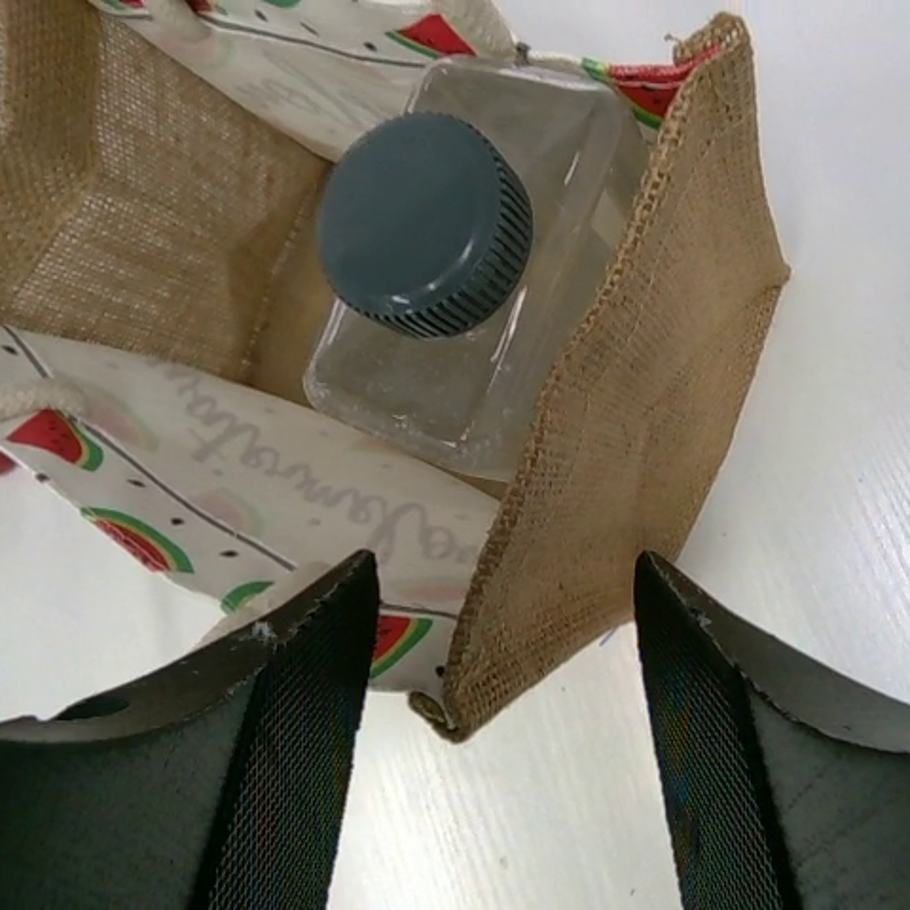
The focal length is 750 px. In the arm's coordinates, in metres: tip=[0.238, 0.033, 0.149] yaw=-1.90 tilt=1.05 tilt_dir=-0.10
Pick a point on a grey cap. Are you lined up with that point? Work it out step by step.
Grey cap: at (423, 224)
Spot straight below the gripper: (503, 562)
Offset right in the picture ≈ 0.004 m
Offset up in the picture ≈ 0.051 m
Picture right, in the arm's axes = (cos(yaw), sin(yaw)) = (cos(-1.90), sin(-1.90)) = (-0.323, -0.946)
Picture up, in the arm's axes = (-sin(yaw), cos(yaw)) = (0.946, -0.323)
Move = offset right · picture right + offset up · picture up = 0.004 · (-0.323, -0.946) + 0.051 · (0.946, -0.323) = (0.047, -0.020) m
Target = tip + move = (0.238, 0.033) + (0.047, -0.020) = (0.285, 0.013) m
Distance to move = √(0.047² + (-0.020)²) = 0.051 m
Lined up (within 0.02 m)? 0.051 ≥ 0.02, so no
